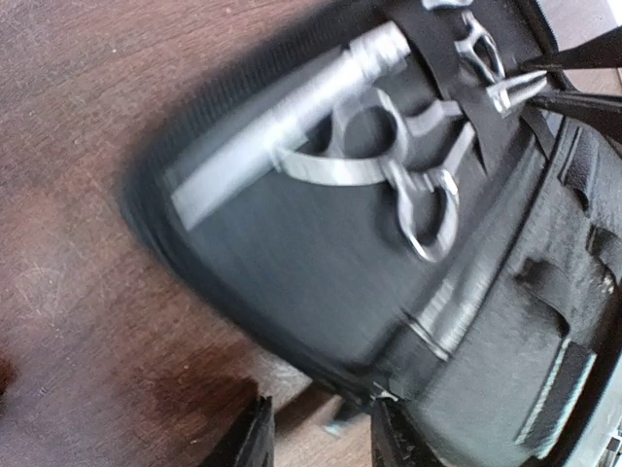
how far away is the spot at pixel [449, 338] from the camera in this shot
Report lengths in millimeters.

116

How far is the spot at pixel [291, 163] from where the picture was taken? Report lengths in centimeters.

9.0

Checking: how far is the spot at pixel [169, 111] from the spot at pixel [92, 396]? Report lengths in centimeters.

8.4

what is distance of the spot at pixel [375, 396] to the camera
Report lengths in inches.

4.2

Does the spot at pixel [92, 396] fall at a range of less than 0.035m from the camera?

no

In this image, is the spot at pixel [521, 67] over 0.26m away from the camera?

no

